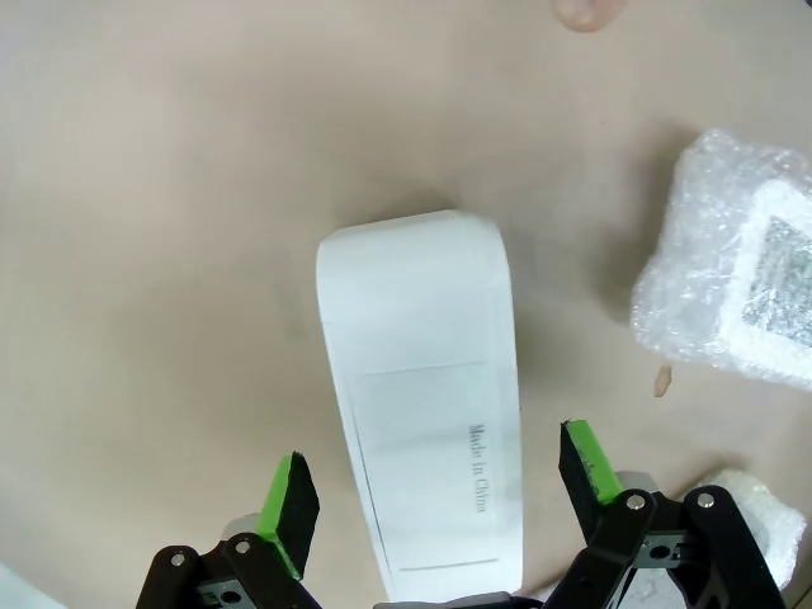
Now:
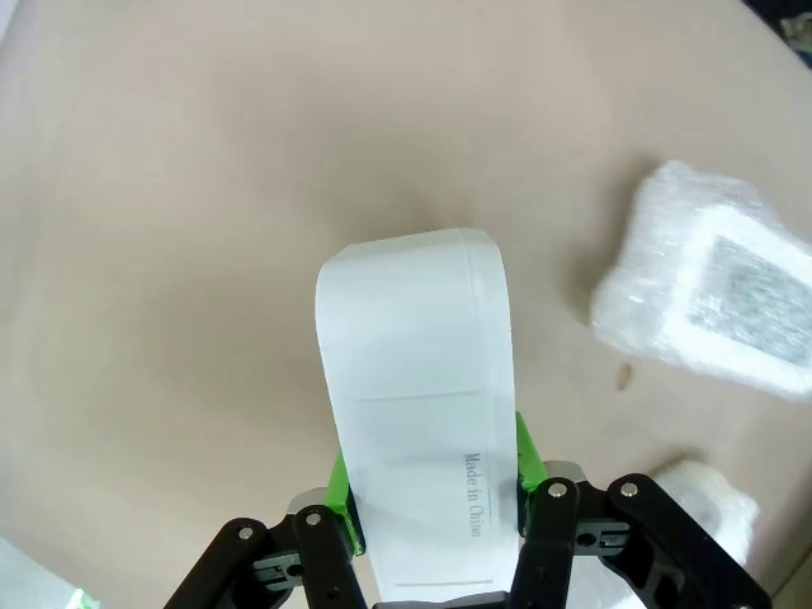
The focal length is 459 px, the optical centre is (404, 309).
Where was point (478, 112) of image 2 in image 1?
[487, 78]
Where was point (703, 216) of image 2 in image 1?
[754, 193]
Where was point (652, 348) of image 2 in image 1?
[704, 352]
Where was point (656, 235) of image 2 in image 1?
[704, 217]
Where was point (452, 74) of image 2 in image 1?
[453, 35]
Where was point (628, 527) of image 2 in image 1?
on the gripper
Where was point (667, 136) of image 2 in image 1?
[703, 104]
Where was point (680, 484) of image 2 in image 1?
hidden
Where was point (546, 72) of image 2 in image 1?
[563, 32]
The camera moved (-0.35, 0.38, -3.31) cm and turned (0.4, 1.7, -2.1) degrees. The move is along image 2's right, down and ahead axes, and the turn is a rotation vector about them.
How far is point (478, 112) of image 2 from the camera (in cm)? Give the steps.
Match in image 1: (487, 78)
Lens distortion: too large to triangulate
Depth ≈ 18.9 cm
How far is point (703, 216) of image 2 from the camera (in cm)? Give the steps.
Match in image 1: (754, 193)
Lens distortion: too large to triangulate
Depth ≈ 15.6 cm
